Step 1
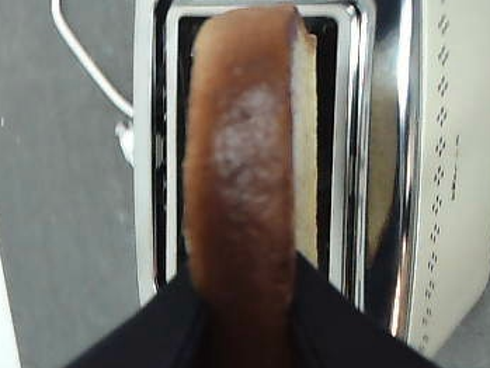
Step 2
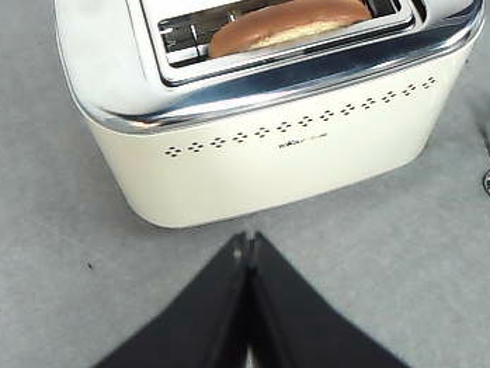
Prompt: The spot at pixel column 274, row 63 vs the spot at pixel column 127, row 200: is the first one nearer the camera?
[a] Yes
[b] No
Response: a

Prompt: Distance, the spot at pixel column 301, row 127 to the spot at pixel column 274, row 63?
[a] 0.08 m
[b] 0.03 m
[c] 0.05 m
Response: c

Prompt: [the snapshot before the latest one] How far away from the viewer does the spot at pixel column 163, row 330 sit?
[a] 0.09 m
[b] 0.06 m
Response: a

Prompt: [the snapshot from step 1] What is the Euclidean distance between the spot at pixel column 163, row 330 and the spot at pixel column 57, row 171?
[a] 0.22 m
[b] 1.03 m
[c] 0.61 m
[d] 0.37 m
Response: c

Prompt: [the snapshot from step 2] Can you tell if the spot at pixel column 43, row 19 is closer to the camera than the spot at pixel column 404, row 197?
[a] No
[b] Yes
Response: a

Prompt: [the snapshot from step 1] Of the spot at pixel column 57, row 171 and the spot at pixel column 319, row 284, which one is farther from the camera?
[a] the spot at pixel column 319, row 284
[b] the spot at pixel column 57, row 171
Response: b

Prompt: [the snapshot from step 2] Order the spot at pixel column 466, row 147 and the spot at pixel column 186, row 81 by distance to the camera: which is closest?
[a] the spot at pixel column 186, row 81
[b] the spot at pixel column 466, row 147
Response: a

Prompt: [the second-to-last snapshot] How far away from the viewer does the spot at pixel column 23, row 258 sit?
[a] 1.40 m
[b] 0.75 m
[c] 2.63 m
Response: b

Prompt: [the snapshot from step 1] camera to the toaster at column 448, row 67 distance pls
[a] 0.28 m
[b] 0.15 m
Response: a

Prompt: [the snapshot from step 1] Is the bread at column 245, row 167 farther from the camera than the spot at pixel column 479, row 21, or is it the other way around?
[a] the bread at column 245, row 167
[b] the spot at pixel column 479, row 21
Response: b

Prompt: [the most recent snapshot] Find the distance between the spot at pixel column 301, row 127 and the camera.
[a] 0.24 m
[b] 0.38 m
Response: b

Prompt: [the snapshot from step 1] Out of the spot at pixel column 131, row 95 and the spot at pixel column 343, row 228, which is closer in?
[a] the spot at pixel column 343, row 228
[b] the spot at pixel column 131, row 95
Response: a

